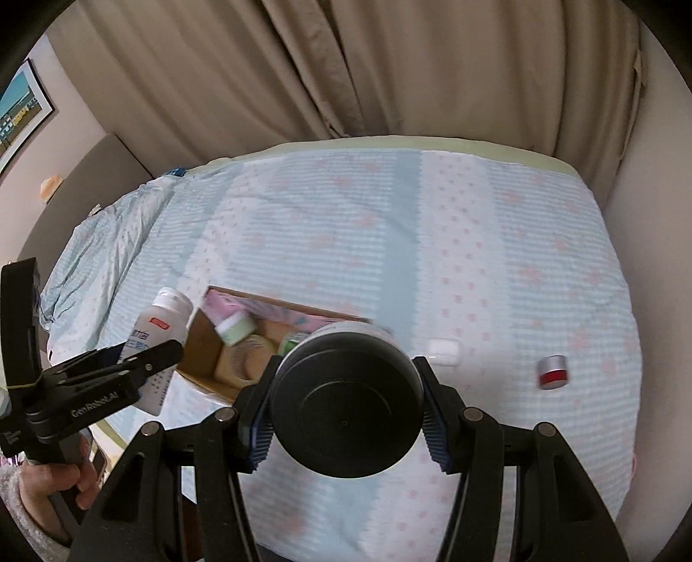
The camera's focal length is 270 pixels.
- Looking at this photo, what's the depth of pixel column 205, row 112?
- about 0.727 m
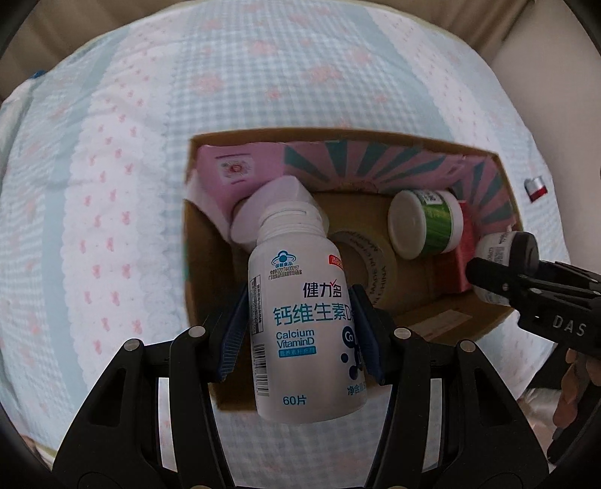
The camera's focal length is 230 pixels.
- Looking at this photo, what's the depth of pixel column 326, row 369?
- about 0.075 m
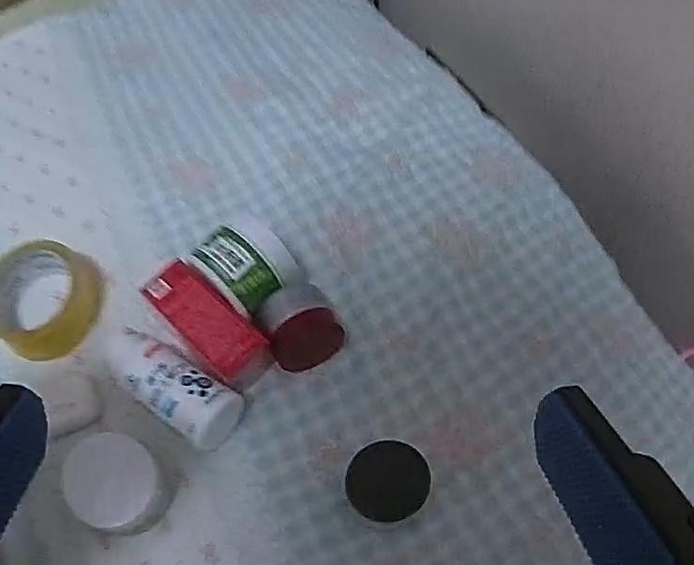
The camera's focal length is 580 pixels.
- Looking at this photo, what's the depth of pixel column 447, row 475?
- about 0.366 m
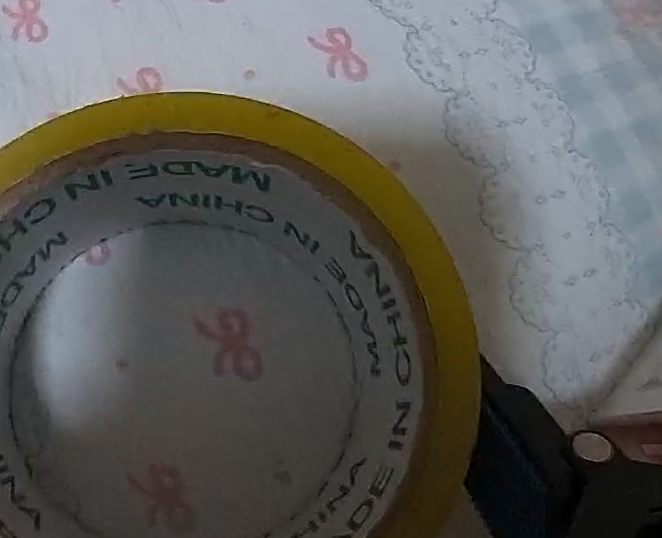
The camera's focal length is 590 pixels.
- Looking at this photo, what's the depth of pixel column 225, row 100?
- about 0.087 m
